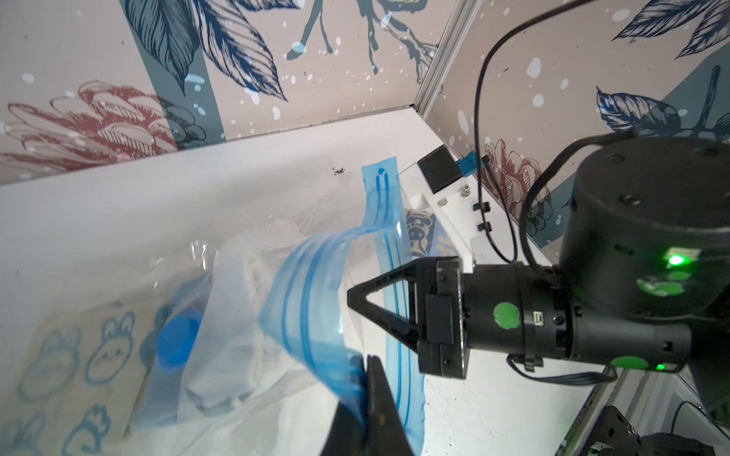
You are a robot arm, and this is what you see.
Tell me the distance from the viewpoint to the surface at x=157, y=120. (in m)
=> The camera is 0.453 meters from the surface at x=157, y=120.
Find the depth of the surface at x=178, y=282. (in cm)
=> That's 36.3 centimeters.
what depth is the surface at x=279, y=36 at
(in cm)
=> The depth is 46.5 centimeters.
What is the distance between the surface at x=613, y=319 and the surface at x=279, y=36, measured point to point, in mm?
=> roughly 568 millimeters
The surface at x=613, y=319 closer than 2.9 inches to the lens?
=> No
